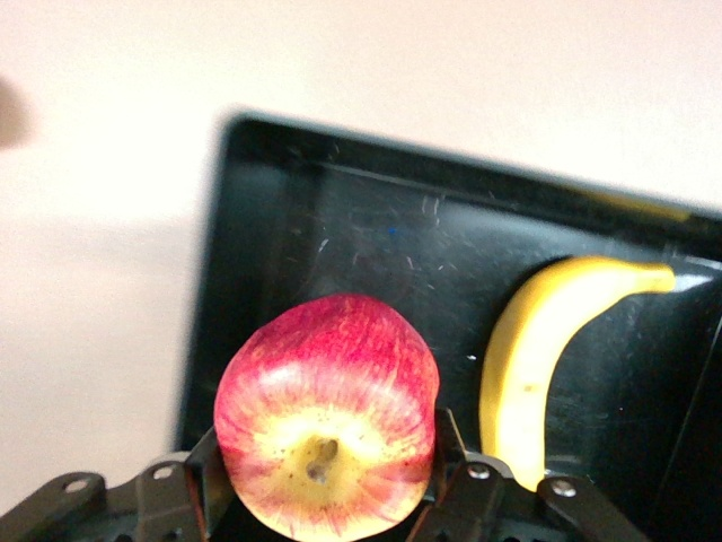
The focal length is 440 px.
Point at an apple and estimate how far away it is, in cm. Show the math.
Pixel: (327, 424)
Edges: (214, 418), (433, 418)
Apparent span = 433 - 214 = 219 px
Actual span ≈ 6.3 cm
Distance from the camera = focal length · actual span / apparent span = 440 · 6.3 / 219 = 12.7 cm
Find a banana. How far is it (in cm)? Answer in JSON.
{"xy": [529, 361], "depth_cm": 25.8}
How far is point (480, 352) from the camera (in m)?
0.302
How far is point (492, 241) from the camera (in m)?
0.290
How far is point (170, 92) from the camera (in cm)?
29.6
